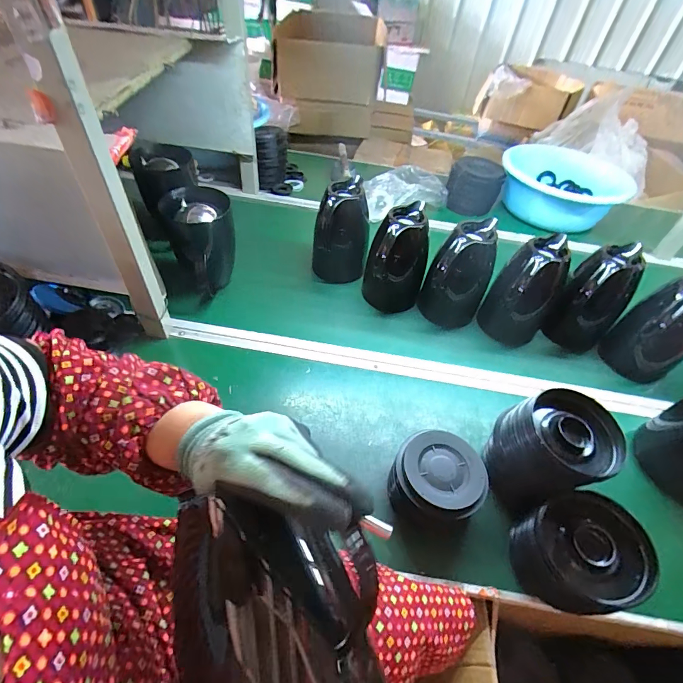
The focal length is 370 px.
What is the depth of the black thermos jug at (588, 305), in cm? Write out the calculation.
Opposite edges: (639, 242), (566, 351)
Real span ≈ 26.4 cm
Apparent span = √((639 - 566)² + (351 - 242)²) = 131 px
Depth = focal length × real span / apparent span = 370 × 26.4 / 131 = 74.6 cm
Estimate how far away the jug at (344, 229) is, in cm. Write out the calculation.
Opposite edges: (354, 173), (345, 284)
Real span ≈ 25.1 cm
Apparent span = √((354 - 345)² + (284 - 173)²) = 111 px
Depth = focal length × real span / apparent span = 370 × 25.1 / 111 = 83.7 cm
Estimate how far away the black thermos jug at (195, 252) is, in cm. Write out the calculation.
Opposite edges: (181, 187), (224, 289)
Real span ≈ 22.0 cm
Apparent span = √((224 - 181)² + (289 - 187)²) = 111 px
Depth = focal length × real span / apparent span = 370 × 22.0 / 111 = 73.3 cm
